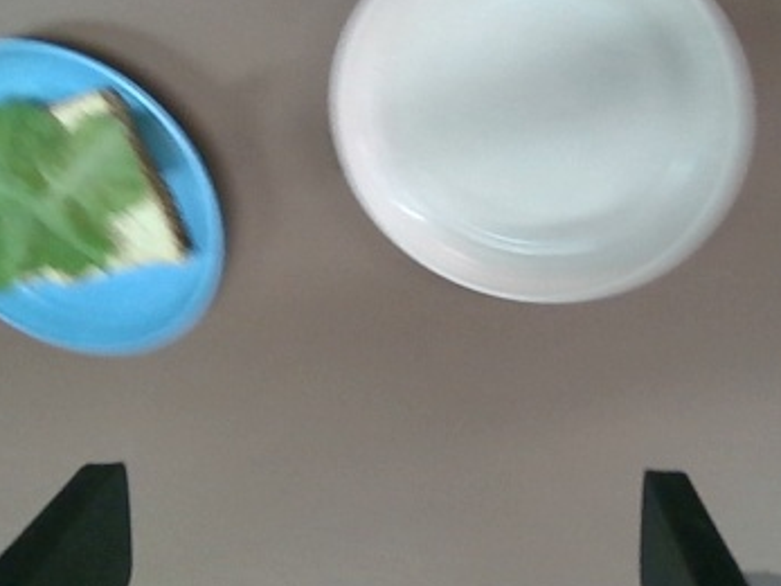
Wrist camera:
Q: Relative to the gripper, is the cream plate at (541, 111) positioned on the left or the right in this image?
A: right
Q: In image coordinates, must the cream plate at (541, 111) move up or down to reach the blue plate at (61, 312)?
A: down
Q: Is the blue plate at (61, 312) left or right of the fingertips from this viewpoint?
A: left
